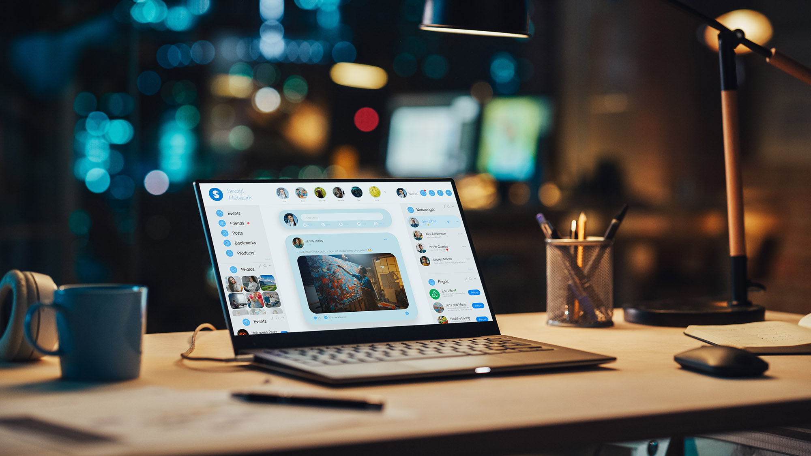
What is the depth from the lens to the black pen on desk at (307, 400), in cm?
133.1
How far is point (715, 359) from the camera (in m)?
1.458
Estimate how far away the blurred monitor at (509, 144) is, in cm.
599.4
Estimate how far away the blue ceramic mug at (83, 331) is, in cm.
141.6
